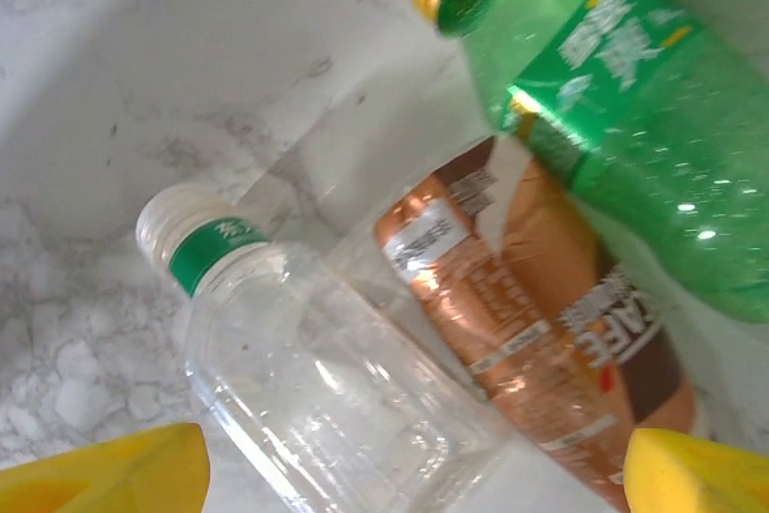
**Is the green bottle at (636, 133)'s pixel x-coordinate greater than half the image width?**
Yes.

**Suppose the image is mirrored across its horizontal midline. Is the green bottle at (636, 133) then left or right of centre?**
Right.

